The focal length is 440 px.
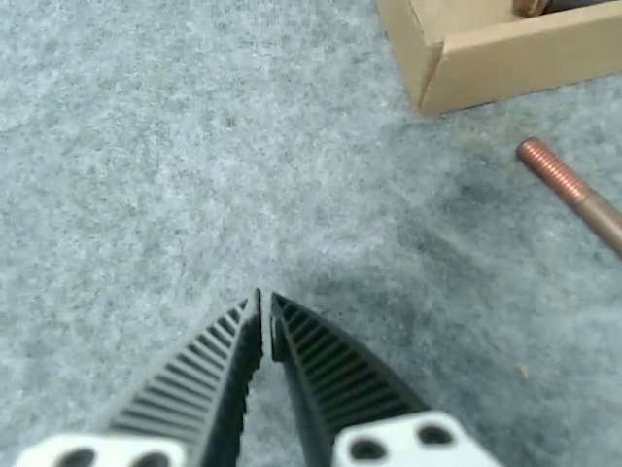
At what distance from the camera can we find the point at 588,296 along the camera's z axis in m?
0.150

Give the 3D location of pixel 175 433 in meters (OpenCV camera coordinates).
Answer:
(-0.024, 0.034, 0.077)

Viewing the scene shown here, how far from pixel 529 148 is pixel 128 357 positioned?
0.164 meters

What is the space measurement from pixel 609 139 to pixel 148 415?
0.180 meters

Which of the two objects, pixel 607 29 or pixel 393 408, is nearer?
pixel 393 408

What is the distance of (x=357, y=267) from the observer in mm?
161

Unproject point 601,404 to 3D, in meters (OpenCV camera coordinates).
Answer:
(0.093, 0.053, 0.140)

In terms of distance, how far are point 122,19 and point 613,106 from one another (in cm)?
21.3

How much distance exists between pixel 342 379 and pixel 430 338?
6.9 cm

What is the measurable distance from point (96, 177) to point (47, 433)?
9.7 cm

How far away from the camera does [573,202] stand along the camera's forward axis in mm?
156

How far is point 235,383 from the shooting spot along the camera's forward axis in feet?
0.311

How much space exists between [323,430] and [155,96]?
16.2 cm

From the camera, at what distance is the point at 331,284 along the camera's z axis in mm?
160

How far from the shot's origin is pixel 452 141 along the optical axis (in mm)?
172

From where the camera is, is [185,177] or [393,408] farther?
[185,177]

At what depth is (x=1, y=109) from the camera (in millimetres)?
197

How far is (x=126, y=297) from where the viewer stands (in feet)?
0.542

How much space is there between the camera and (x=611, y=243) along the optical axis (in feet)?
0.494

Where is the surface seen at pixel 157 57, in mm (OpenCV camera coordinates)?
(-68, -80, 196)

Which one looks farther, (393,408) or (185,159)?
(185,159)
